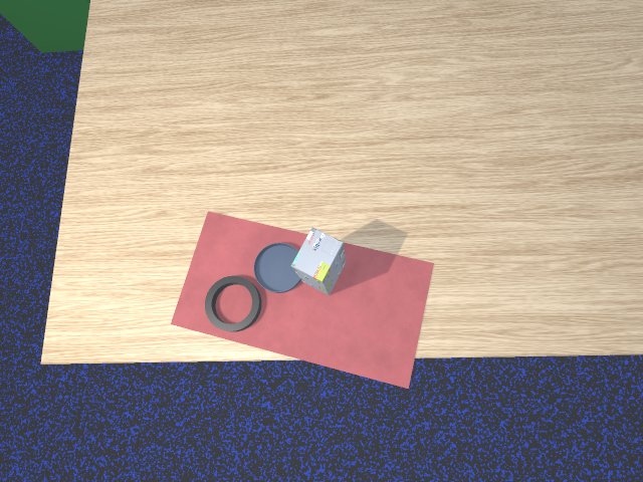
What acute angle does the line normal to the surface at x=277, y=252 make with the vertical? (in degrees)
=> 1 deg
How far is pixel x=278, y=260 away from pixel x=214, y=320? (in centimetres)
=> 16.2 centimeters
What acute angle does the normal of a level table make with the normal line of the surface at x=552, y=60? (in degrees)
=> 0 deg
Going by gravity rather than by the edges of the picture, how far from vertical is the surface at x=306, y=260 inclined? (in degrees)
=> 90 deg
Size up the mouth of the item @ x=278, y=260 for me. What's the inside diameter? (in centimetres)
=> 9.2 centimeters
